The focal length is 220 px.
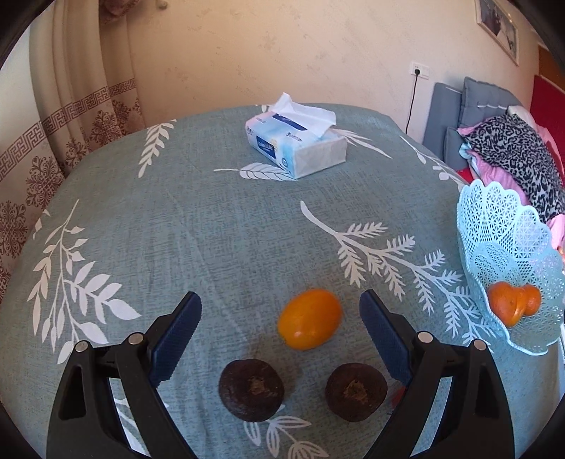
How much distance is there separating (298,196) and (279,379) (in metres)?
0.18

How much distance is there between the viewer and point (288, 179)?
0.863 feet

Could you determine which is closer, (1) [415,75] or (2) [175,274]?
(2) [175,274]

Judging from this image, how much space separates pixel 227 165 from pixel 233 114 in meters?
0.16

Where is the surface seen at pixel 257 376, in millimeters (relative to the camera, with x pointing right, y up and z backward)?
(-13, -83, -107)

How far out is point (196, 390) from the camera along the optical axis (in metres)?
0.11

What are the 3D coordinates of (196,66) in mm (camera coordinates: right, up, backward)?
(-370, 737, -695)

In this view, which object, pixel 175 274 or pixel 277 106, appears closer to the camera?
pixel 175 274

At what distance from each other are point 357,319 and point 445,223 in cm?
18.1

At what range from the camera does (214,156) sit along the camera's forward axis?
0.30m

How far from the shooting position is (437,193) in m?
0.25

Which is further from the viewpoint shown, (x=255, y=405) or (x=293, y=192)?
(x=293, y=192)

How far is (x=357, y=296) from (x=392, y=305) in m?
0.03

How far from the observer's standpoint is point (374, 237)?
20.3 cm

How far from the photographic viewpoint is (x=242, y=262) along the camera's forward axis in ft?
0.61

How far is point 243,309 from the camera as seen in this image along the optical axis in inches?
6.20

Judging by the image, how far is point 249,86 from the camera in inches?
32.78

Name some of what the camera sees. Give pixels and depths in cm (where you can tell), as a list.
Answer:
- orange fruit [310,319]: 12.4 cm
- tissue box [296,141]: 23.7 cm
- curtain [71,106]
